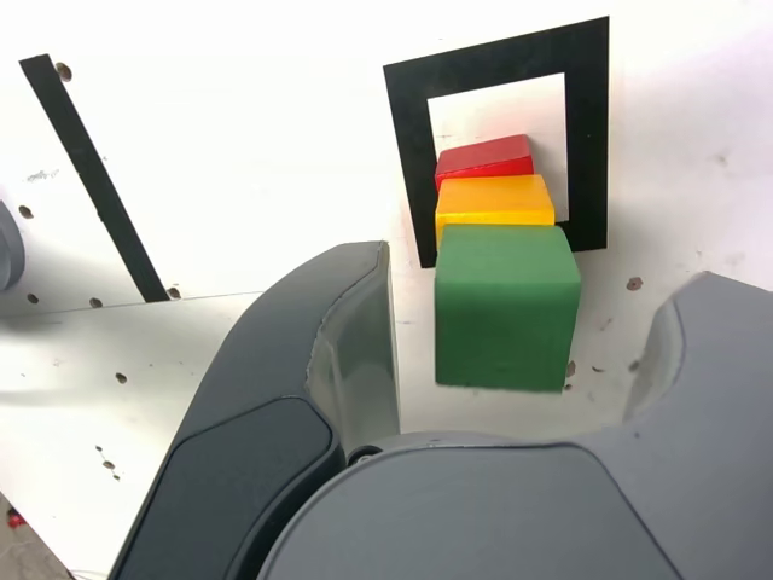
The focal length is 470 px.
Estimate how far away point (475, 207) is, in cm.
16.8
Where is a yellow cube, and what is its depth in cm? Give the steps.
Pixel: (516, 199)
Edges: (436, 213), (548, 193)
Size in pixels = √((548 - 436)² + (213 - 193)²) = 114 px
Actual size ≈ 4.2 cm
Distance = focal length · actual size / size in pixels = 470 · 4.2 / 114 = 17.3 cm
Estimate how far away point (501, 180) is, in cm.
19.0
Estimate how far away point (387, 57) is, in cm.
21.5
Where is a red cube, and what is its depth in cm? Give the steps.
Pixel: (505, 156)
Edges: (436, 170), (531, 153)
Size in pixels = √((531 - 436)² + (170 - 153)²) = 97 px
Actual size ≈ 4.0 cm
Distance = focal length · actual size / size in pixels = 470 · 4.0 / 97 = 19.4 cm
